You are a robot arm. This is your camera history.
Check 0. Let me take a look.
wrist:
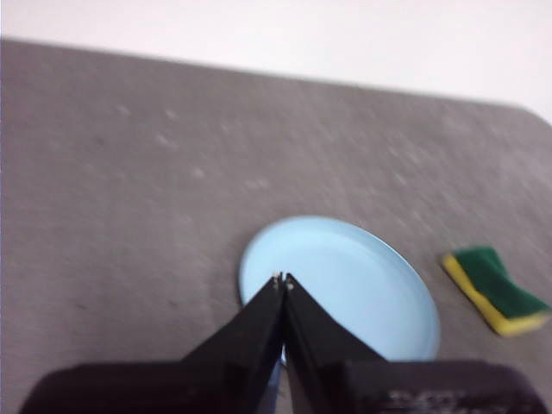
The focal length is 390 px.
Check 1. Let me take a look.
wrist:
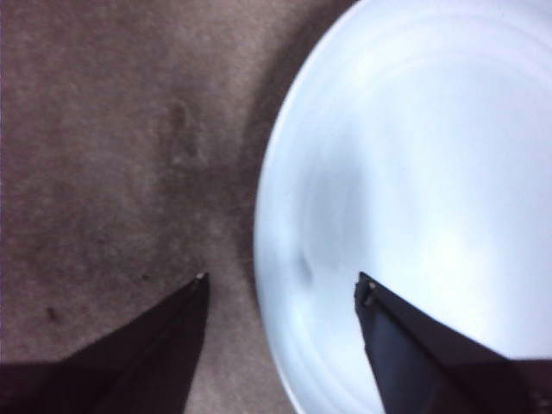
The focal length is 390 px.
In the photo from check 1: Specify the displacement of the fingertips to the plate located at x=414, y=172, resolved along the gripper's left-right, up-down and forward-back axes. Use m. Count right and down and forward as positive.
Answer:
[0.052, -0.029, 0.048]
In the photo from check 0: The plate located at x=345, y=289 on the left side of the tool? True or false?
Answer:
false
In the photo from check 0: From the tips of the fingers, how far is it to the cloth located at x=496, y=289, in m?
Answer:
0.400
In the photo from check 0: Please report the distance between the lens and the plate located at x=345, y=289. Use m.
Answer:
0.414
